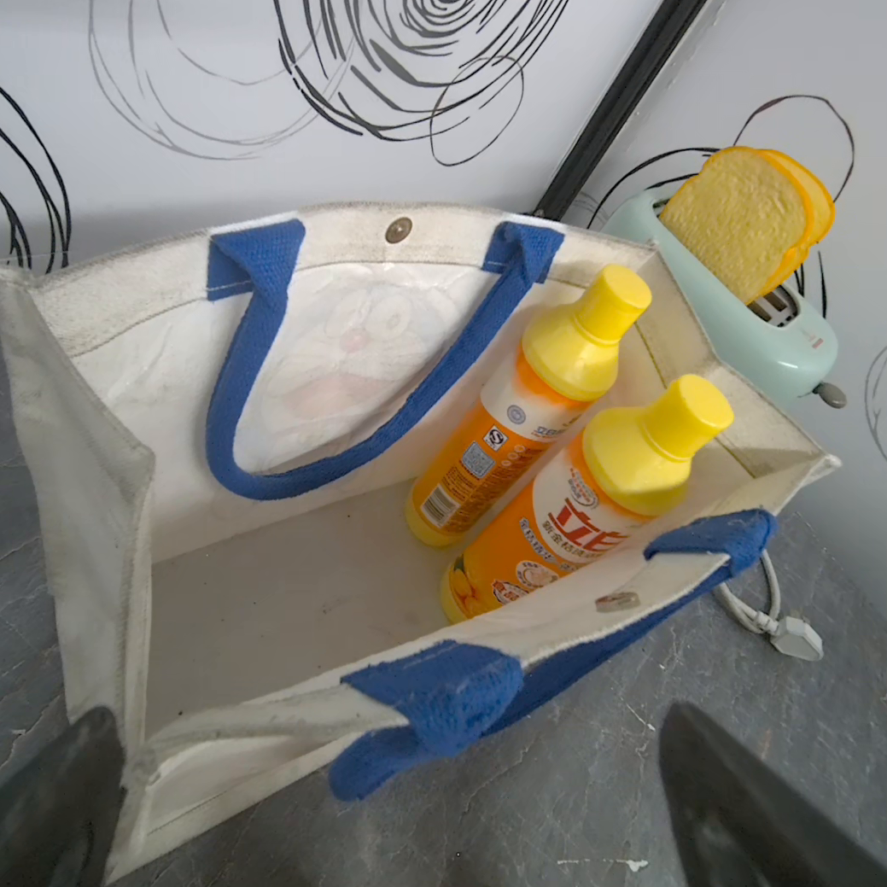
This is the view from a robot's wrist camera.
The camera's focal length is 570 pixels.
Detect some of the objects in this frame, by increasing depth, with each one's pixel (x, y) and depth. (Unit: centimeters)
orange bottle: [628, 468], 26.2 cm
orange bottle: [566, 359], 29.2 cm
light green toaster: [779, 341], 47.1 cm
bread slice: [752, 217], 47.1 cm

